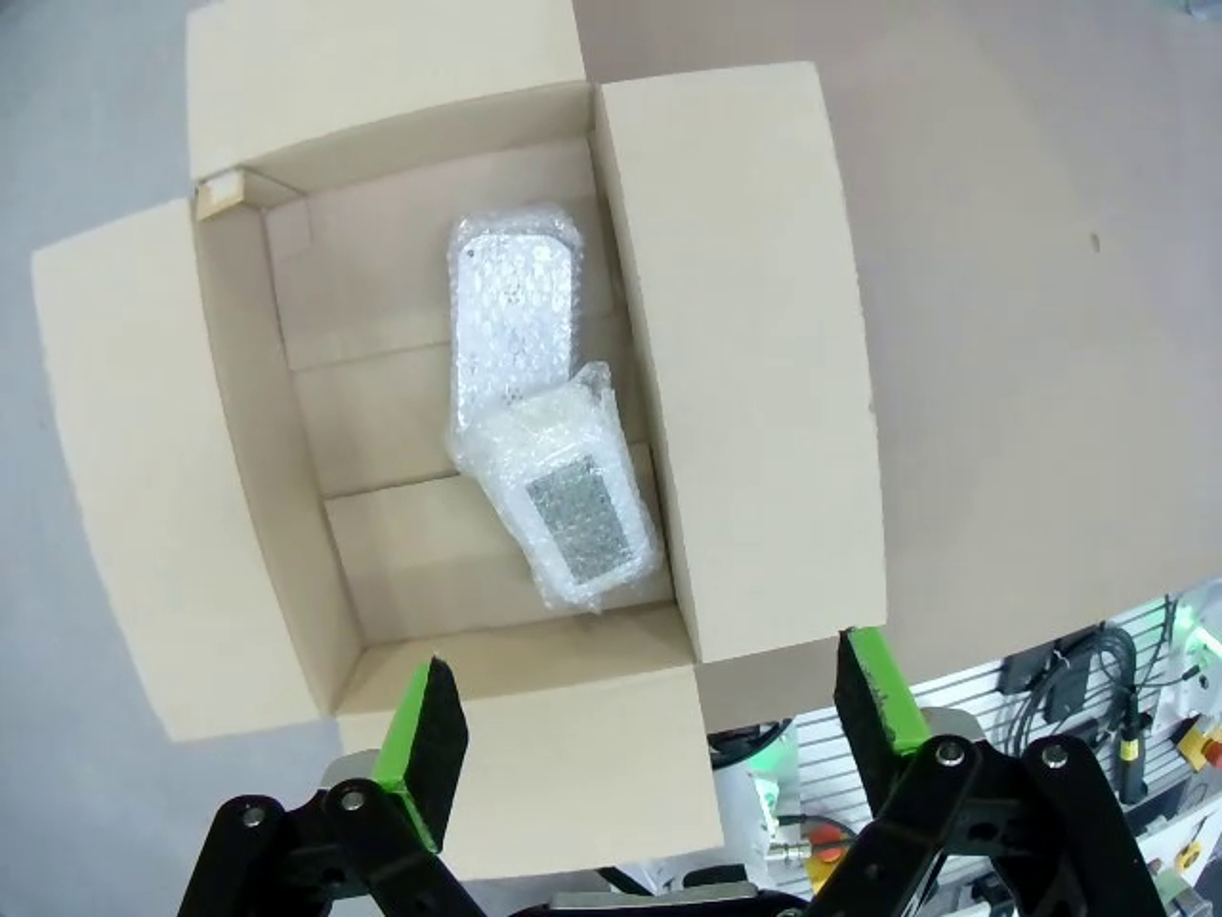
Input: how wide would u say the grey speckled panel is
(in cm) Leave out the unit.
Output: 4.0
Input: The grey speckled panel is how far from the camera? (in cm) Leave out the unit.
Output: 40.1
